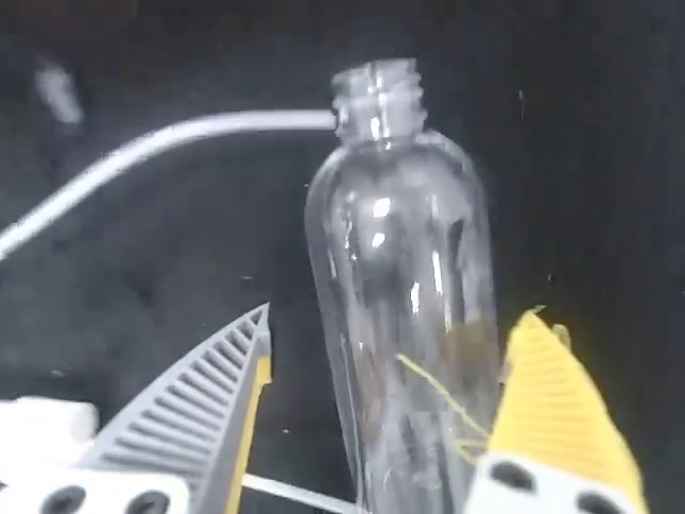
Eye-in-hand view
distance camera to the thin white dip tube located at (161, 138) (inches): 6.0
range to the spot at pixel (91, 241) (inches): 6.3
the spot at pixel (191, 82) distance to camera (inches): 6.0
